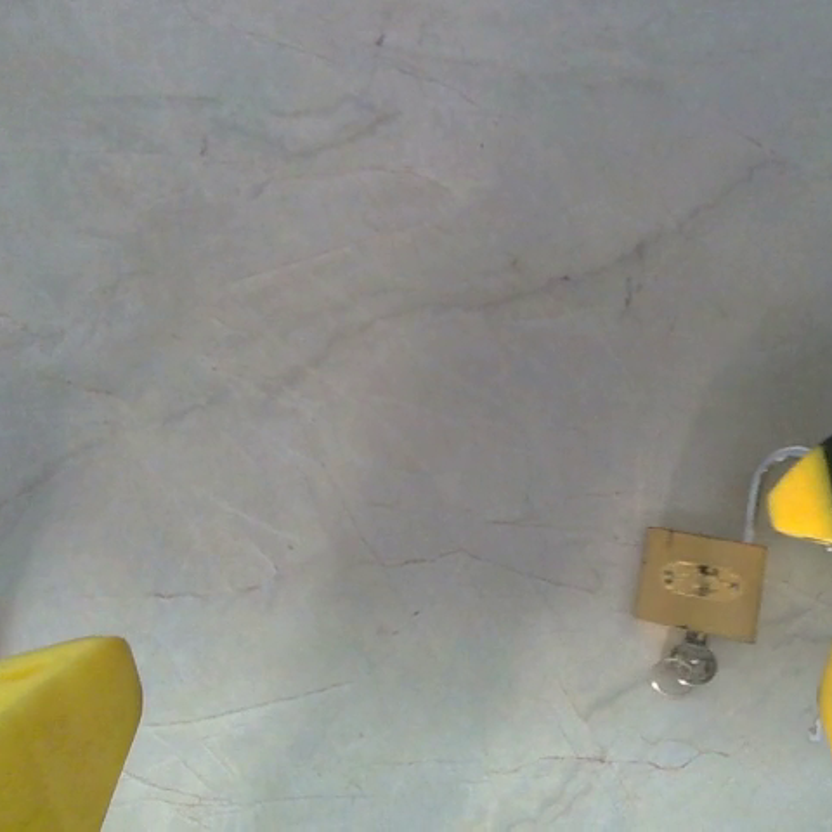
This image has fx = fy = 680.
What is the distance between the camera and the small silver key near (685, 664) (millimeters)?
I'd estimate 285mm.
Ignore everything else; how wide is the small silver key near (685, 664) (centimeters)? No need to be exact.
That'd be about 2cm.
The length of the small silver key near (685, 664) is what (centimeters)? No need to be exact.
Looks like 3cm.
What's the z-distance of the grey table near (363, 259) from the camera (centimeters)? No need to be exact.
That's 34cm.
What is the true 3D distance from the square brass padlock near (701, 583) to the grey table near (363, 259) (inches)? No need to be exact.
Best guess: 9in.
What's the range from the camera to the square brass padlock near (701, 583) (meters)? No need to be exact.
Estimated at 0.28m.
